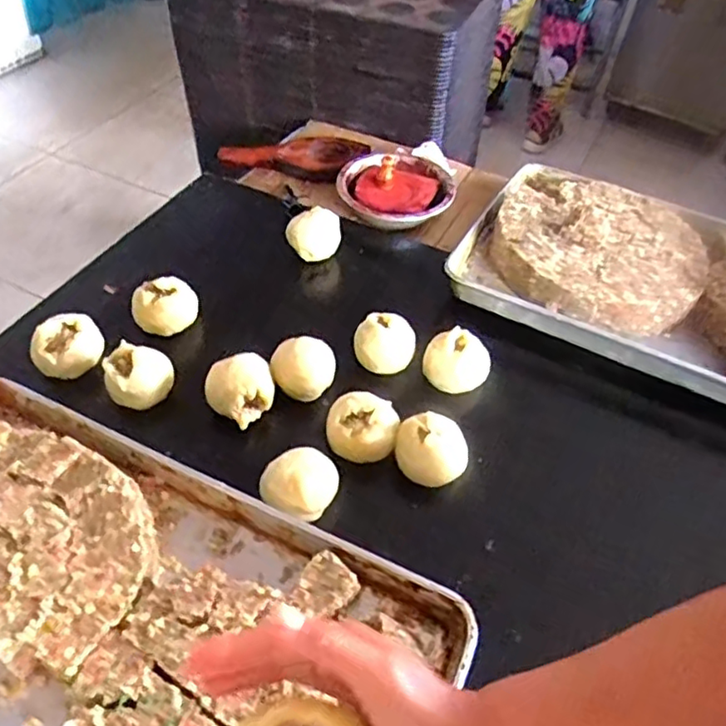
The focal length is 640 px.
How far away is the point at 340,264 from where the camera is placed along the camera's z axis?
38.23 inches

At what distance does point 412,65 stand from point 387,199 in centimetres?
29.3

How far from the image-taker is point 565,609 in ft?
2.089

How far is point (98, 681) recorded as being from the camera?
50.8 cm

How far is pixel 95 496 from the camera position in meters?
0.614

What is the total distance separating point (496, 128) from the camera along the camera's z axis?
2.512 metres

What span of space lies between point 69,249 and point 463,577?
1.808 meters

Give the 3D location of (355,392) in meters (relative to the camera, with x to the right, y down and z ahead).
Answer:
(-0.009, 0.034, 0.719)

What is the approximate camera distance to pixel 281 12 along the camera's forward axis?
1128 millimetres

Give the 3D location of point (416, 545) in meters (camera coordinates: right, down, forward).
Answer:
(0.055, 0.190, 0.663)

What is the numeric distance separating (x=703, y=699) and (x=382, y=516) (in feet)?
1.226

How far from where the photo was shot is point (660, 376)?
813 mm

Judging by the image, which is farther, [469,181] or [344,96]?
[344,96]

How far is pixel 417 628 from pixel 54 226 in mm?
1995

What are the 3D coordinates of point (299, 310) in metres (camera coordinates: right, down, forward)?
(-0.096, -0.079, 0.961)

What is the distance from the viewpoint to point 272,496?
64.5cm

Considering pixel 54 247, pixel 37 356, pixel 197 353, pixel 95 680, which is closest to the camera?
pixel 95 680

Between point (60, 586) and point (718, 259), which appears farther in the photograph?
point (718, 259)

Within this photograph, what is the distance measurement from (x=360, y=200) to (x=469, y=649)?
2.245ft

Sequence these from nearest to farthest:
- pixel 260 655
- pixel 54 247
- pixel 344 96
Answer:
1. pixel 260 655
2. pixel 344 96
3. pixel 54 247

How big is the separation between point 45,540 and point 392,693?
0.406 m

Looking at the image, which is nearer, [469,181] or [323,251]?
[323,251]

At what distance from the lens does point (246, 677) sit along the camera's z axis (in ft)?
1.220
